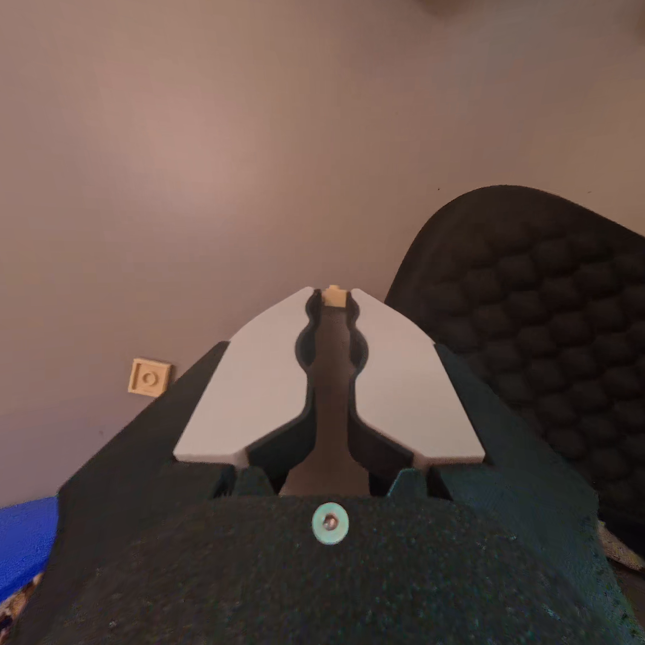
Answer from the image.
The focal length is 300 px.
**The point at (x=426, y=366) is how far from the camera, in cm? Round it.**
Approx. 9cm.

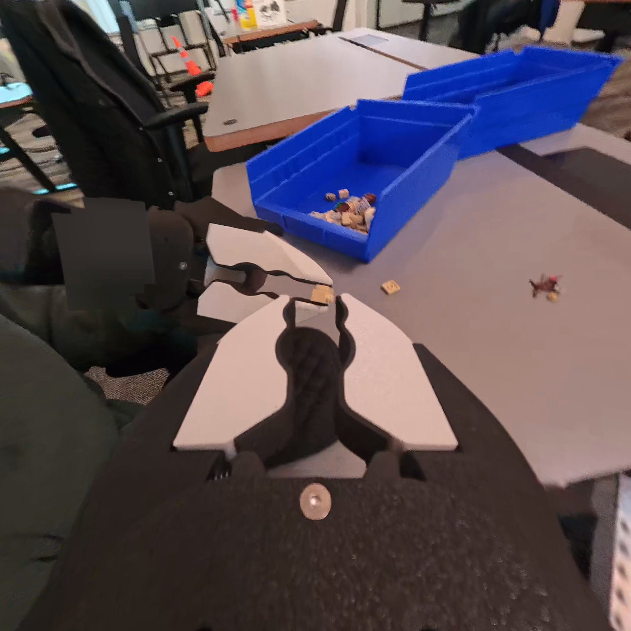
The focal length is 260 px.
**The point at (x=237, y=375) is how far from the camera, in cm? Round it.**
Approx. 8cm.

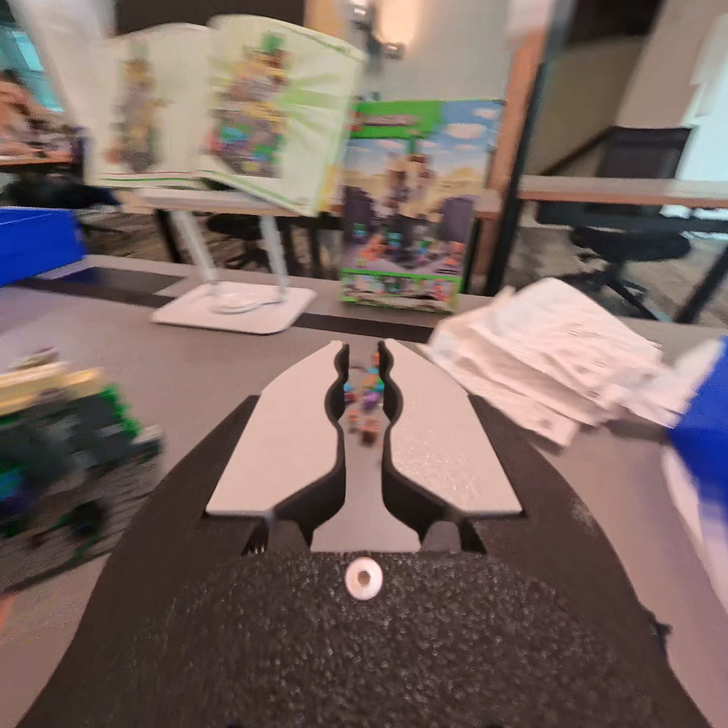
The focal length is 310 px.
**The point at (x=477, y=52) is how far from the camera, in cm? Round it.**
Approx. 396cm.

